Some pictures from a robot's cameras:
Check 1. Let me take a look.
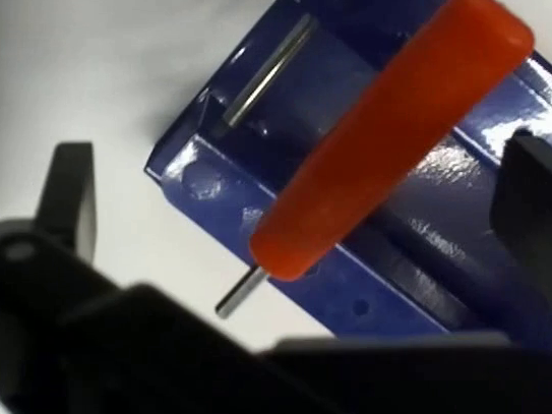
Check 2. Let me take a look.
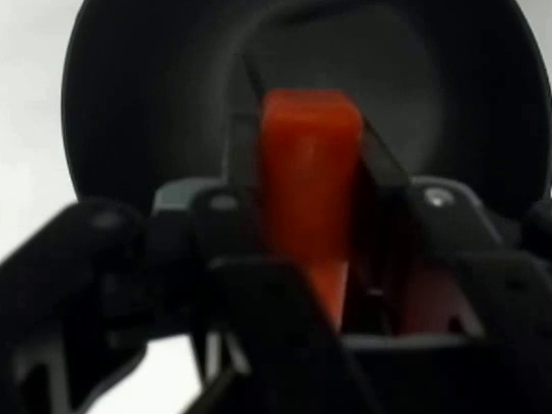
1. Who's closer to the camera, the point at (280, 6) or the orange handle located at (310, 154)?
That's the orange handle located at (310, 154).
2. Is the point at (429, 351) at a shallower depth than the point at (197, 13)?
yes
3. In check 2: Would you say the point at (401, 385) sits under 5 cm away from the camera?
no
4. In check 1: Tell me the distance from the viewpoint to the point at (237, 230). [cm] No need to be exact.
I'd estimate 30 cm.
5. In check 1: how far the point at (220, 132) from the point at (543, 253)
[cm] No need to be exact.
Roughly 17 cm in a straight line.
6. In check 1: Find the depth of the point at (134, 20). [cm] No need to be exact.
Approximately 32 cm.
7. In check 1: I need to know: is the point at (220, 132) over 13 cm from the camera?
yes
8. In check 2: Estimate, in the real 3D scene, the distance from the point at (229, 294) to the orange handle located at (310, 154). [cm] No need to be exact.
Estimated: 6 cm.
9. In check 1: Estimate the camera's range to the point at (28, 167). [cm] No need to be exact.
I'd say 34 cm.
